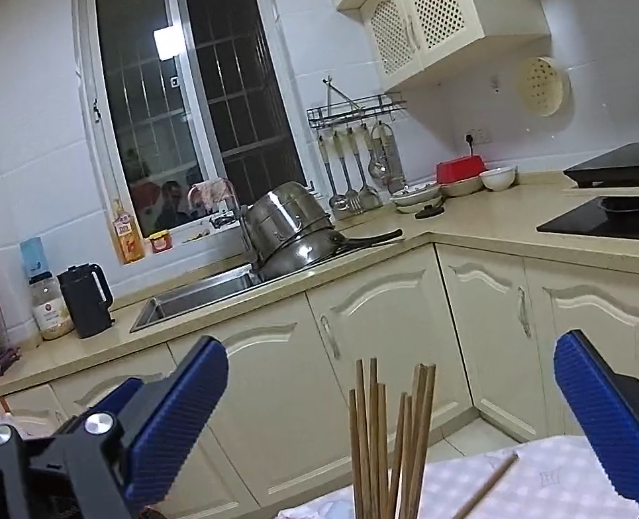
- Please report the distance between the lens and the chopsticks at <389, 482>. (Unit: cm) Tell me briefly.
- 24.5 cm, roughly.
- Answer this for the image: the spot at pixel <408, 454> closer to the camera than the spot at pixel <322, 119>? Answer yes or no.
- Yes.
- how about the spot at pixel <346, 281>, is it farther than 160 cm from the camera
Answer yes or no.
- No.
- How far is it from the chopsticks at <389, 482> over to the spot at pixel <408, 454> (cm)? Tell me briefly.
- Around 2.7 cm, point to point.
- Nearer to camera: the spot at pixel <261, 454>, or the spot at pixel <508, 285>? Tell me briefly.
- It's the spot at pixel <508, 285>.
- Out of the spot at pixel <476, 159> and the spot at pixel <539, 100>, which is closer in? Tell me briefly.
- The spot at pixel <539, 100> is closer.
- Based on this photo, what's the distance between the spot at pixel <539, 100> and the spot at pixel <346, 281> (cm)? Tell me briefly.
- About 93.8 cm apart.
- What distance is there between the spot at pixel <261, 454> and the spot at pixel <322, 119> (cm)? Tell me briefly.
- I'd say 133.1 cm.
